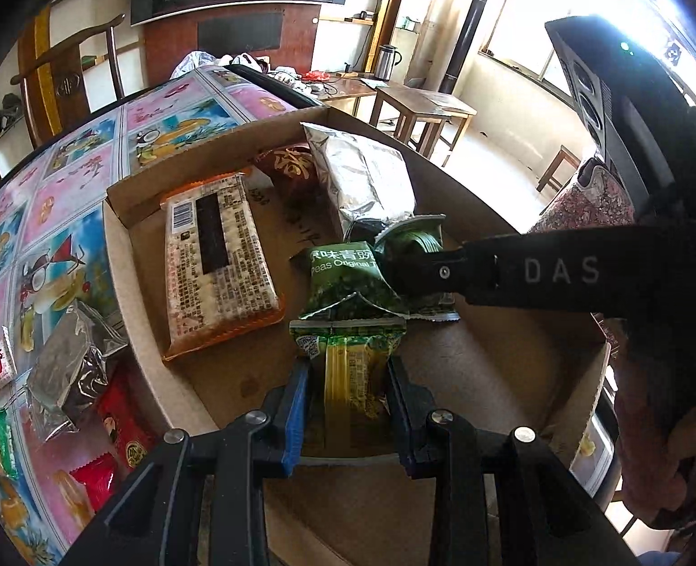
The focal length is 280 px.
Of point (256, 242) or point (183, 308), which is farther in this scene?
point (256, 242)

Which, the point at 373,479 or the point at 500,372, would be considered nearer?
the point at 373,479

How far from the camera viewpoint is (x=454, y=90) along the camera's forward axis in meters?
2.053

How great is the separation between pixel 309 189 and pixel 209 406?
139mm

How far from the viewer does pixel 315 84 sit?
135.0 cm

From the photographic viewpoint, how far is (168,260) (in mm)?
129

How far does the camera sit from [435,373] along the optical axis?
137 millimetres

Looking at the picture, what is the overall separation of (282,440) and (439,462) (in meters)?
0.044

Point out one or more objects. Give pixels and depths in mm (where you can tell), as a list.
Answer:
- shallow cardboard box [124,267]: 122 mm
- colourful tablecloth [79,167]
- orange cracker pack [219,258]: 133 mm
- green pea packet [414,244]: 138 mm
- silver foil bag [364,181]: 161 mm
- dark red packet [292,167]: 166 mm

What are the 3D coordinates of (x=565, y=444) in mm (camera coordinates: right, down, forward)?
(116, 85, 95)

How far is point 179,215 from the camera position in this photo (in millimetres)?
145

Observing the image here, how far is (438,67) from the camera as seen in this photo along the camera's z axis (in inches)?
76.49

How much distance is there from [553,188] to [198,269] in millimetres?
2810

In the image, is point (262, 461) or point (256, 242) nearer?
point (262, 461)

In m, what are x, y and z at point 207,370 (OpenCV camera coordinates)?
(-0.071, 0.043, 0.122)

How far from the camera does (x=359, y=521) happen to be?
0.310 feet

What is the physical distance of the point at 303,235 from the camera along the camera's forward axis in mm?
173

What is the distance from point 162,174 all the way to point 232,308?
0.126m
